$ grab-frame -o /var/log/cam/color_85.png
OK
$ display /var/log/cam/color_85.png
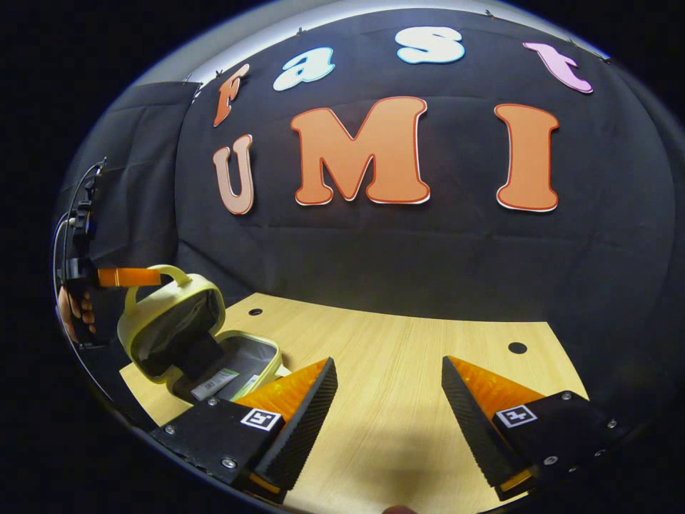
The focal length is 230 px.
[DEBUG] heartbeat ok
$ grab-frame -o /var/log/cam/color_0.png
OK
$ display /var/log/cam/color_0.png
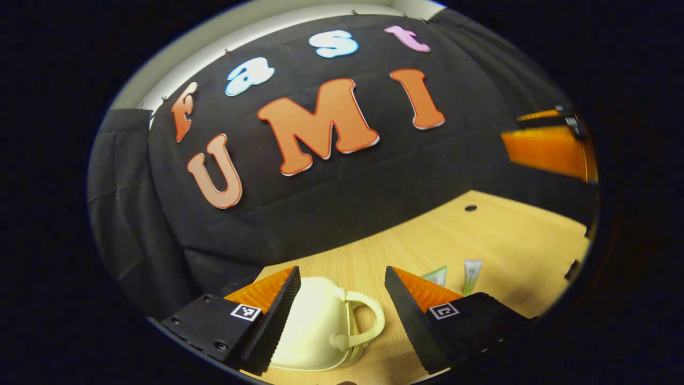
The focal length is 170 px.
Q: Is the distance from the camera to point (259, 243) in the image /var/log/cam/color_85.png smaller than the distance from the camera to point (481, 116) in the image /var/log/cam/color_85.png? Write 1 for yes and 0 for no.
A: 0
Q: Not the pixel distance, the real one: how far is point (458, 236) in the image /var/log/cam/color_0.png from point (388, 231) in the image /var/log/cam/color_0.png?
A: About 323 mm.
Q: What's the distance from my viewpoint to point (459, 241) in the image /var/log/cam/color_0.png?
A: About 442 mm.
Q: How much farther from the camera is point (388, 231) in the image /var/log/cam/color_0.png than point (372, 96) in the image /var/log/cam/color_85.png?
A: 286 mm.
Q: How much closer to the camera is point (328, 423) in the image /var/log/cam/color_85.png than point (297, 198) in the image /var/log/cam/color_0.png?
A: 350 mm.
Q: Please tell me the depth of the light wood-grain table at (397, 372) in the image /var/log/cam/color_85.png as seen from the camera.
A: About 443 mm.
